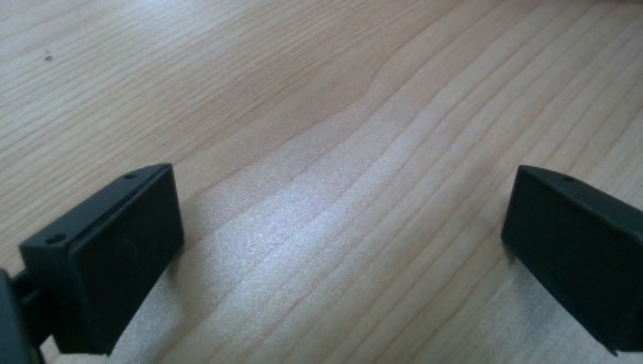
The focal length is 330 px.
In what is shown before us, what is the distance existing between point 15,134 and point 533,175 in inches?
6.24

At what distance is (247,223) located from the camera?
0.101m

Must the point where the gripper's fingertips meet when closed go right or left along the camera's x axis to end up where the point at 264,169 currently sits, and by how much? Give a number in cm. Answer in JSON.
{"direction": "left", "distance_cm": 2.9}

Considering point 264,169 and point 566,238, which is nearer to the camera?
point 566,238

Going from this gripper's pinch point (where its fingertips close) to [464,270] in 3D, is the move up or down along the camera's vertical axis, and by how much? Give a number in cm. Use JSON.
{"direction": "down", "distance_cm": 2.4}

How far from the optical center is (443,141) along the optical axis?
0.114m

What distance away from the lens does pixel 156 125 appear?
4.48 inches

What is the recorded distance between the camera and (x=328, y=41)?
13.0cm

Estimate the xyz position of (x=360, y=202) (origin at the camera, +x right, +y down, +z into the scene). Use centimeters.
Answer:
(1.2, 0.6, 10.4)

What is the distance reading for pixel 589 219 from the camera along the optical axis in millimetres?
64

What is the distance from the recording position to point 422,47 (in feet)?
0.426

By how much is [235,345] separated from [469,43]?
136mm

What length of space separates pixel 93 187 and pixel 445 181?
0.114 m

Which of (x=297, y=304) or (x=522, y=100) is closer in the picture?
(x=297, y=304)

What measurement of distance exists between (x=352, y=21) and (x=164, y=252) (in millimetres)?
112

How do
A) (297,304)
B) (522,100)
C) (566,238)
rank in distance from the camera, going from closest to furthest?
(566,238), (297,304), (522,100)

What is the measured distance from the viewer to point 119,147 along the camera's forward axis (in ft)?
0.361

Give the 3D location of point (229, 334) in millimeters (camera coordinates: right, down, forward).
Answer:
(-25, 41, 89)

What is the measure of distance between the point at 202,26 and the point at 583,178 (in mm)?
150

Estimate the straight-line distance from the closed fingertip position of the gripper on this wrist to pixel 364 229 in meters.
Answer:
0.017

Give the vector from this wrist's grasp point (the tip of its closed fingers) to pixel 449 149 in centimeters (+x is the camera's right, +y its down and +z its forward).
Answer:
(3.4, -1.3, 0.1)

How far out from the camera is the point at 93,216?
0.060 meters

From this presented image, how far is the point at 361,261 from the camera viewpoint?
0.097 m

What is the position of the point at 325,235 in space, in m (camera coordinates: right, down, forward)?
(0.001, 0.016, 0.100)

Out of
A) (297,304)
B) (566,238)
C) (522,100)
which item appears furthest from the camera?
(522,100)

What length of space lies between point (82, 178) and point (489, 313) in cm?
13.1
